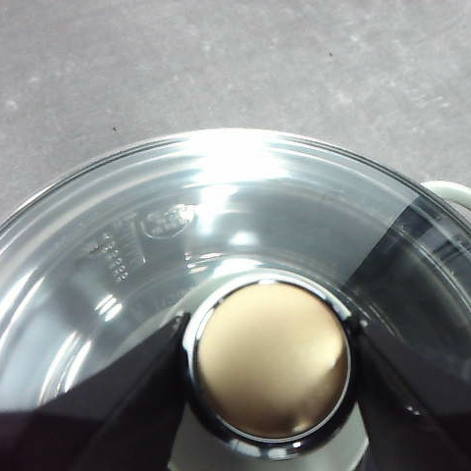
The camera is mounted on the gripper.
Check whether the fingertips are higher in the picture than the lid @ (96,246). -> no
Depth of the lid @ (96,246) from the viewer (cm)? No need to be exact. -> about 21cm
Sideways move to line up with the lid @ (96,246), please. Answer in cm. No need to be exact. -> 8cm left
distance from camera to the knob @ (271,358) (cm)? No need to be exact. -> about 11cm
